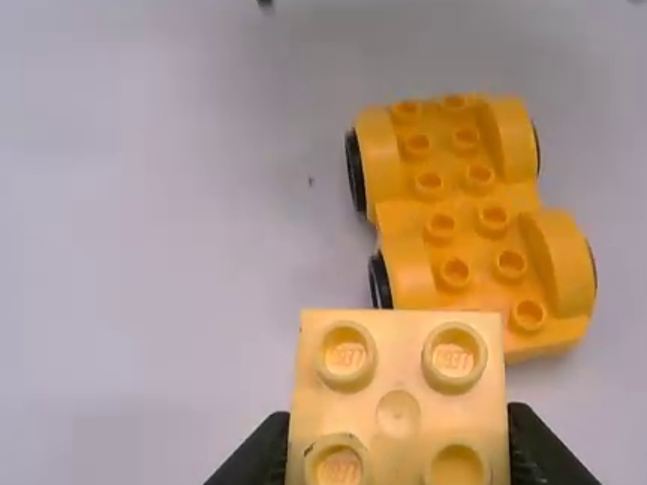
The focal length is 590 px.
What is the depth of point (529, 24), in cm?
25.8
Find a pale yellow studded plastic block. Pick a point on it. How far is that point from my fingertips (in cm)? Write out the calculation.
Where the fingertips would meet: at (399, 440), depth ~ 9.5 cm
Pale yellow studded plastic block: at (399, 455), depth ~ 8.2 cm
Forward = object depth - fingertip depth = 8.2 - 9.5 = -1.3 cm
Right of the fingertips ~ 0.0 cm
Down from the fingertips ~ -0.2 cm
Distance = sqrt(forward**2 + right**2 + down**2) = sqrt((-1.3)**2 + 0.0**2 + (-0.2)**2) = 1.3 cm
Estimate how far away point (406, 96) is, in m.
0.231
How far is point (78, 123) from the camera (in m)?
0.219
